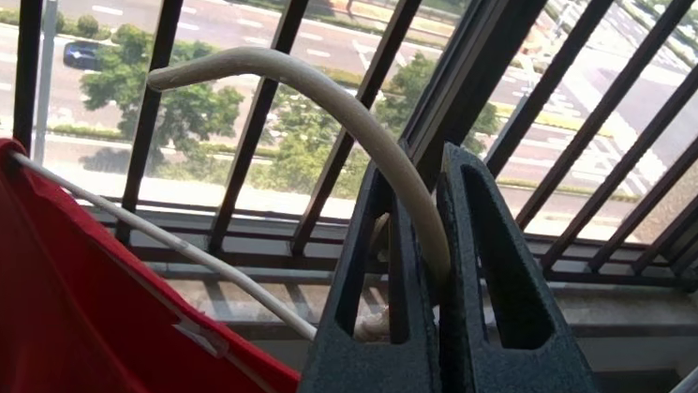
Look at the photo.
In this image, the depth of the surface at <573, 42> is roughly 1.009 metres.
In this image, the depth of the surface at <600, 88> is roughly 1.106 metres.
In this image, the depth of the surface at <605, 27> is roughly 1.030 metres.
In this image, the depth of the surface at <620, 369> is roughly 1.439 metres.
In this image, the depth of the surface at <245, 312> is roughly 0.917 metres.
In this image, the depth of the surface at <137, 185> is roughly 0.828 metres.
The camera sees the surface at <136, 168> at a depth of 0.805 metres.
